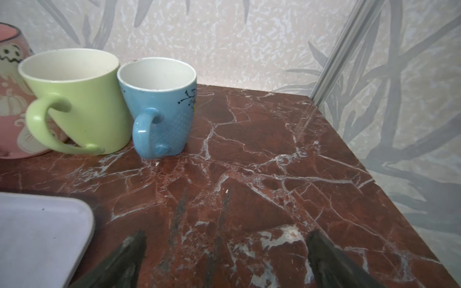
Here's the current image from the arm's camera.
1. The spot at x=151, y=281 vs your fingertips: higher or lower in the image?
In the image, the spot at x=151, y=281 appears lower than the fingertips.
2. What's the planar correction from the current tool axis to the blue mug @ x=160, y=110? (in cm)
The gripper should go 6.3 centimetres left and 4.3 centimetres up.
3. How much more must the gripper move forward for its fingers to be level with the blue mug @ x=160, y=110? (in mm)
100 millimetres.
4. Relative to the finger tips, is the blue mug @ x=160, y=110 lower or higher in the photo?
The blue mug @ x=160, y=110 is higher in the photo.
